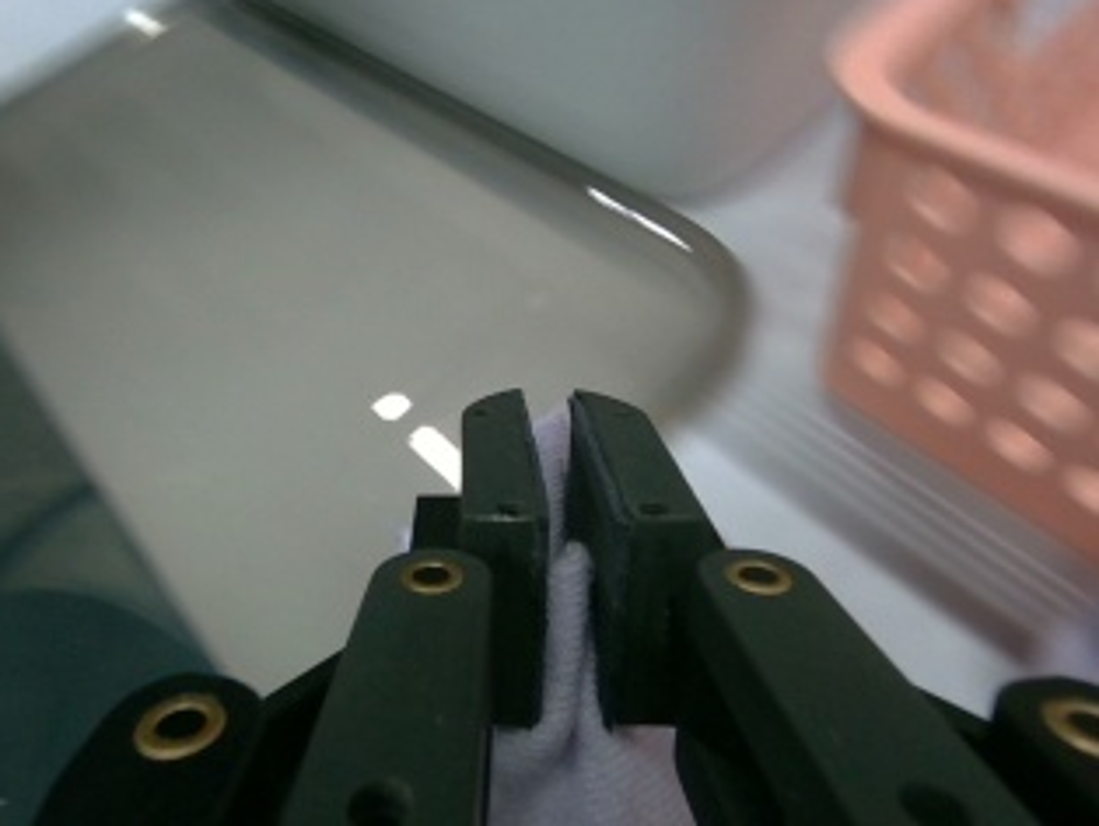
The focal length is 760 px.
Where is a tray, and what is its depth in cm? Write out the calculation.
Location: (267, 264)
Endpoints: (67, 440), (522, 138)
Apparent span = √((522 - 67)² + (440 - 138)²) = 546 px
True span ≈ 16.7 cm
Distance from the camera = focal length · true span / apparent span = 760 · 16.7 / 546 = 23.2 cm
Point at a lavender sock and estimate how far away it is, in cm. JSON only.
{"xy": [558, 684], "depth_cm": 8.4}
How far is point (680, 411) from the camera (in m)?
0.187
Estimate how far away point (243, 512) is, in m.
0.191
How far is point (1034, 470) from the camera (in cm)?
14.6
